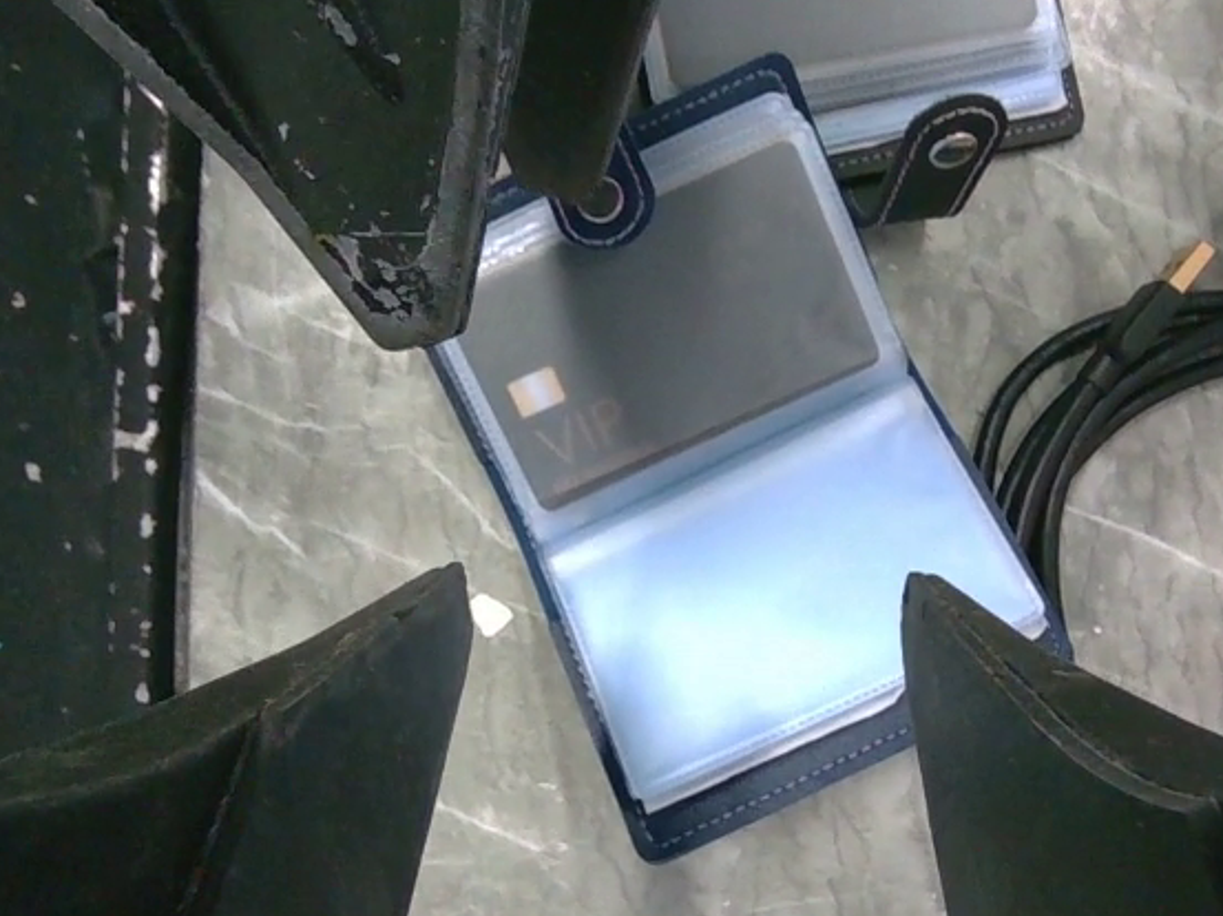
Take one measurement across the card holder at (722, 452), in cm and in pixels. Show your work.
Physical size ≈ 9.9 cm
Edge pixels: (525, 550), (910, 365)
Size in pixels = √((910 − 525)² + (550 − 365)²) = 427 px
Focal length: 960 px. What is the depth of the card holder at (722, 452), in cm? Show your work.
Depth = focal length × physical size ÷ size in pixels = 960 × 9.9 ÷ 427 = 22.3 cm
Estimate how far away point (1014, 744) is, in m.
0.094
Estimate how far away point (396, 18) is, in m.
0.096
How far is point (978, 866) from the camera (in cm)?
10.7
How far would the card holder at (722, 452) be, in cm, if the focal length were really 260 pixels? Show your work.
Depth = focal length × physical size ÷ size in pixels = 260 × 9.9 ÷ 427 = 6.0 cm
